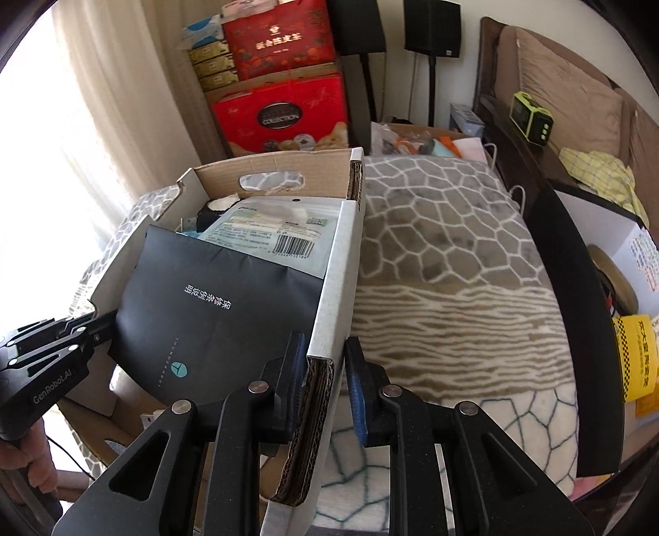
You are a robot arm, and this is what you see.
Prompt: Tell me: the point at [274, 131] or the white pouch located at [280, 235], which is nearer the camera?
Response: white pouch located at [280, 235]

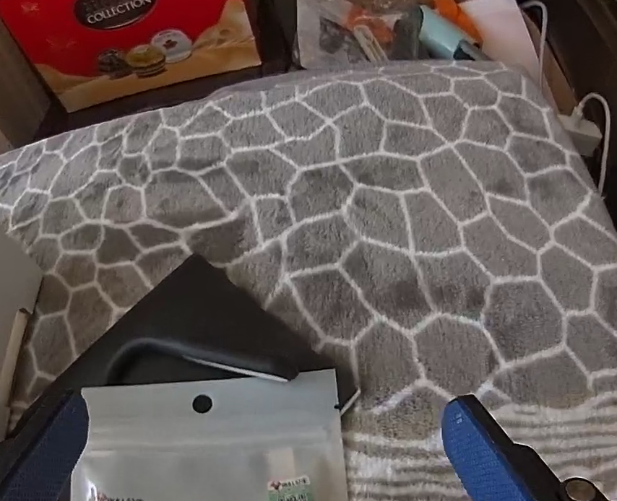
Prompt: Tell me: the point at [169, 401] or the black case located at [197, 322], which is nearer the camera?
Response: point at [169, 401]

